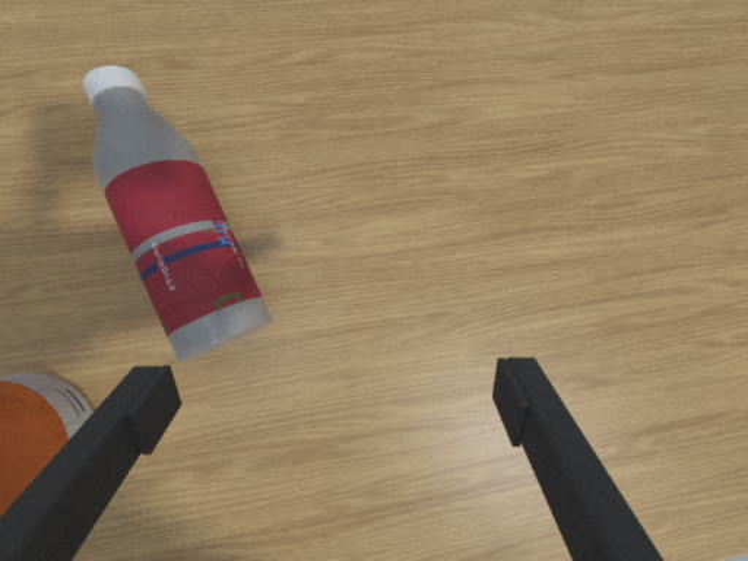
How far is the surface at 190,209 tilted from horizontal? 36°
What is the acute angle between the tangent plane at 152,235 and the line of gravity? 78°
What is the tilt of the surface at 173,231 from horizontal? 10°
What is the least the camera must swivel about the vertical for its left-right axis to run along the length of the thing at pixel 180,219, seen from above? 65°
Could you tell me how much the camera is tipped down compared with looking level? 82°
